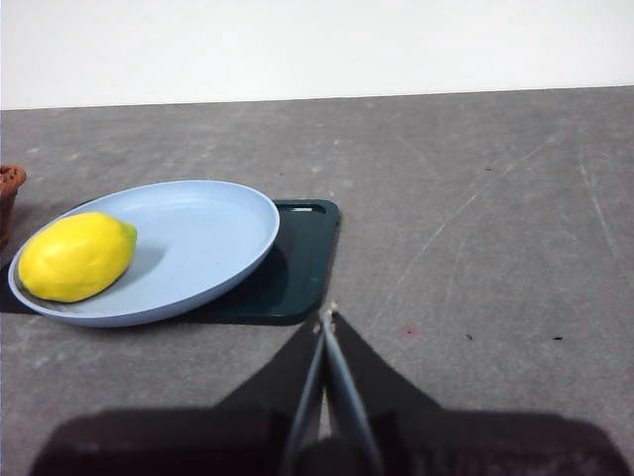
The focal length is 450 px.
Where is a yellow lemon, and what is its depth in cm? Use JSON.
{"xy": [75, 255], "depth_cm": 30.1}
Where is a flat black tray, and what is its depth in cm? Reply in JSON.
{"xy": [297, 258], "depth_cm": 35.8}
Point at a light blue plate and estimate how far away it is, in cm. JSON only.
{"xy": [207, 239], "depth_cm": 38.3}
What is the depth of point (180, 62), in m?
0.741
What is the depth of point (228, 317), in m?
0.306
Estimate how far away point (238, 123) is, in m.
0.661
